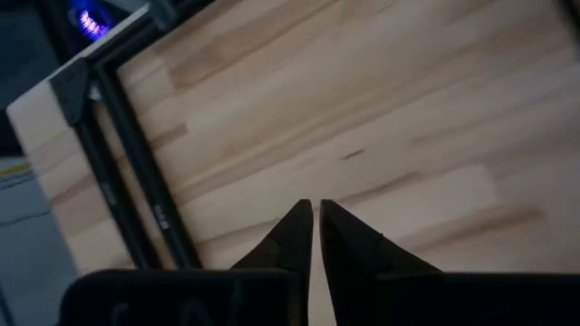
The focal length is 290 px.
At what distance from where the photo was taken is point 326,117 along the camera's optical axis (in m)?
0.283

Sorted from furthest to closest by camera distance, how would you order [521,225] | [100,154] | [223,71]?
[100,154] > [223,71] > [521,225]

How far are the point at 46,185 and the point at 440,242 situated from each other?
47.3 centimetres

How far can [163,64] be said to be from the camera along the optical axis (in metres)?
0.322

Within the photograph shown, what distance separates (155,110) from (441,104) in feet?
0.974

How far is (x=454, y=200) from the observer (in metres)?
0.261

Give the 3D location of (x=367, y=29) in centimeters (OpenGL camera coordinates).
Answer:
(6.8, 12.3, -26.3)

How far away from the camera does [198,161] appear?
326 millimetres

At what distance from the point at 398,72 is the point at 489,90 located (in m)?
0.076

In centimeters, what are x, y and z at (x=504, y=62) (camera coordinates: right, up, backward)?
(17.5, 8.5, -23.9)

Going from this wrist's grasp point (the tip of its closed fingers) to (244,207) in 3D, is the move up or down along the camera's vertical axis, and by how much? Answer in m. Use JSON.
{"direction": "down", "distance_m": 0.026}

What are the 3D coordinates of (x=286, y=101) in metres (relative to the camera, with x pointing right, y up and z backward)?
(-0.005, 0.063, -0.291)

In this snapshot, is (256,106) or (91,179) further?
(91,179)

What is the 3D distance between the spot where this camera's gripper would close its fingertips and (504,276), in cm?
7.6

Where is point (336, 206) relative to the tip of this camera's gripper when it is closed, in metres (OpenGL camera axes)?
(0.005, 0.005, 0.012)

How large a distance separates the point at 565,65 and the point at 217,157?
1.043 feet

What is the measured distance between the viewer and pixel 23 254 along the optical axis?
3.894ft

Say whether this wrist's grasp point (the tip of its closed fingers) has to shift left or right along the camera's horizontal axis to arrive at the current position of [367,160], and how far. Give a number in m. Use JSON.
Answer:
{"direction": "right", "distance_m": 0.061}

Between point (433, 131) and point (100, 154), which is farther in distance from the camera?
point (100, 154)

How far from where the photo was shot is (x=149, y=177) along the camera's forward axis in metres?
0.330

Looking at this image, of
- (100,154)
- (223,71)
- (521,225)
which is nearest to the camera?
(521,225)

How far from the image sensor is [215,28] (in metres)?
0.301

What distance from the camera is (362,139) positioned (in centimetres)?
27.6

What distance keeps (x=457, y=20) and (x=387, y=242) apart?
0.825 ft

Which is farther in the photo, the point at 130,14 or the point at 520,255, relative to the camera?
the point at 130,14

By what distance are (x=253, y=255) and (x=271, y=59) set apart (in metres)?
0.257

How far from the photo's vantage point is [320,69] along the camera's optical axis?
278mm
